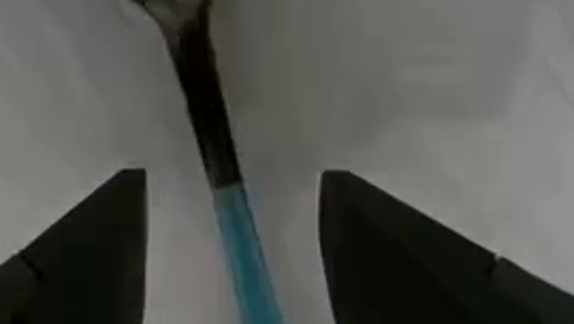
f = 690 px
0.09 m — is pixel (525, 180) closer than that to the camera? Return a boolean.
false
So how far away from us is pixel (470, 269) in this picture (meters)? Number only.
0.077
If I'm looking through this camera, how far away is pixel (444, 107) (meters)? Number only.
0.123
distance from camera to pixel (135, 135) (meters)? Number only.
0.115
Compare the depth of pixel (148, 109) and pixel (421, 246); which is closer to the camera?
pixel (421, 246)
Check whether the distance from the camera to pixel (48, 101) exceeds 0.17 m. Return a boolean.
false
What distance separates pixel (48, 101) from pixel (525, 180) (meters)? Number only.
0.086
